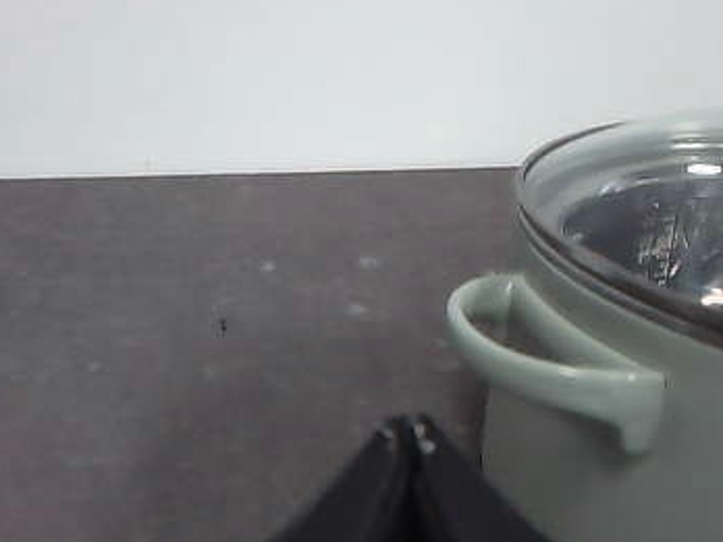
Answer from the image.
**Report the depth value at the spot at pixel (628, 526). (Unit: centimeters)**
26.0 cm

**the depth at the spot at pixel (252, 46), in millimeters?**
766 mm

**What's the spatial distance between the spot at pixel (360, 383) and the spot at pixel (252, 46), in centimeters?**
38.6 cm

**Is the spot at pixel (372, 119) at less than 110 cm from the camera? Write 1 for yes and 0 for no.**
1

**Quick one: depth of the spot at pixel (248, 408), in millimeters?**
454 mm

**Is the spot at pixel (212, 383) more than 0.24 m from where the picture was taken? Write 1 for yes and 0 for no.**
1

